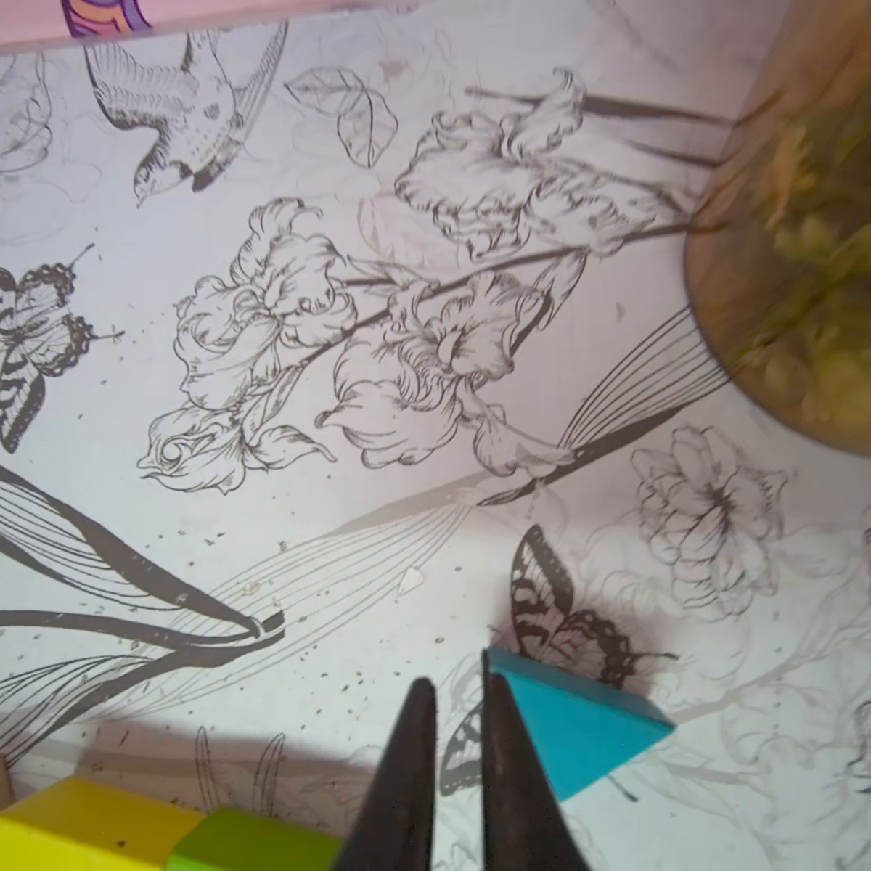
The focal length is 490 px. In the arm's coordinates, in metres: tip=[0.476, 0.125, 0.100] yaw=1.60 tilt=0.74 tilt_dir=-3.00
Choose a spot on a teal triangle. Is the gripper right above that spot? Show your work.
Teal triangle: at (593, 727)
Going straight down, the gripper lands at: (484, 644)
Offset right in the picture: about 0.033 m
Offset up in the picture: about -0.018 m
Picture right, in the arm's axes = (cos(yaw), sin(yaw)) = (cos(1.60), sin(1.60)) = (-0.029, 1.000)
Picture up, in the arm's axes = (-sin(yaw), cos(yaw)) = (-1.000, -0.029)
Move = offset right * picture right + offset up * picture up = 0.033 * (-0.029, 1.000) + (-0.018) * (-1.000, -0.029) = (0.017, 0.034) m
Goal = tip + move = (0.476, 0.125) + (0.017, 0.034) = (0.493, 0.159) m
Length of the move = sqrt(0.017^2 + 0.034^2) = 0.038 m
Lined up (within 0.02 m)? 0.038 >= 0.02, so no
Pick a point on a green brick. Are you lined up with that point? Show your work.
Green brick: at (234, 842)
Going straight down, the gripper lands at: (484, 644)
Offset right in the picture: about -0.079 m
Offset up in the picture: about -0.055 m
Picture right, in the arm's axes = (cos(yaw), sin(yaw)) = (cos(1.60), sin(1.60)) = (-0.029, 1.000)
Picture up, in the arm's axes = (-sin(yaw), cos(yaw)) = (-1.000, -0.029)
Move = offset right * picture right + offset up * picture up = -0.079 * (-0.029, 1.000) + (-0.055) * (-1.000, -0.029) = (0.057, -0.077) m
Goal = tip + move = (0.476, 0.125) + (0.057, -0.077) = (0.533, 0.048) m
Length of the move = sqrt(0.057^2 + (-0.077)^2) = 0.096 m
Lined up (within 0.02 m)? 0.096 >= 0.02, so no
